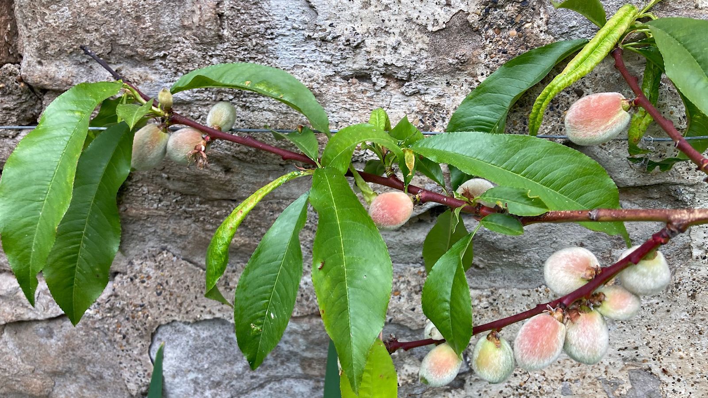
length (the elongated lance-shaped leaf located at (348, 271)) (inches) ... 4.9
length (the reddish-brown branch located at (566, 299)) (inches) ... 6.5
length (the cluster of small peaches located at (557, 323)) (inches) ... 5.7
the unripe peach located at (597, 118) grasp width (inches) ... 1.1
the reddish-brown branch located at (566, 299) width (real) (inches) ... 0.2
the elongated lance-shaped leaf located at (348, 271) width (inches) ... 1.5
